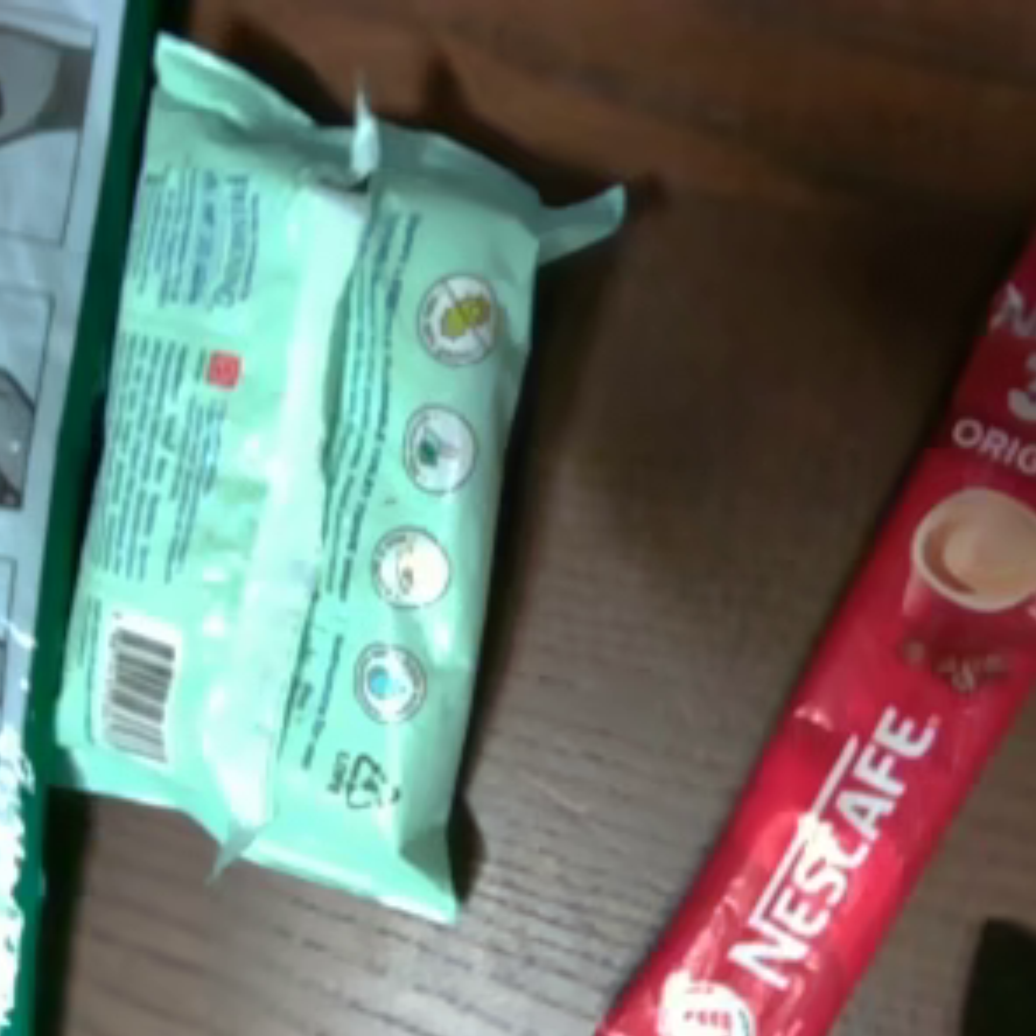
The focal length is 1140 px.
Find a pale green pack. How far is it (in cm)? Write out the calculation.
Location: (292, 537)
Edges: (220, 842), (391, 127)
Apparent size = sqrt((391 - 220)^2 + (842 - 127)^2) = 735 px
Real size: about 12.3 cm
Distance = focal length * real size / apparent size = 1140 * 12.3 / 735 = 19.1 cm
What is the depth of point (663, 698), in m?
0.19
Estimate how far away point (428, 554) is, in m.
0.17
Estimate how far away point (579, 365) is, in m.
0.19
